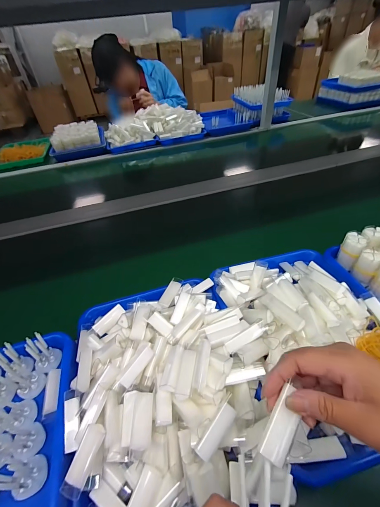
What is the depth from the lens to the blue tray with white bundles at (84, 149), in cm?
116.9
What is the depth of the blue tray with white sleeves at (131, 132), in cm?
117.8
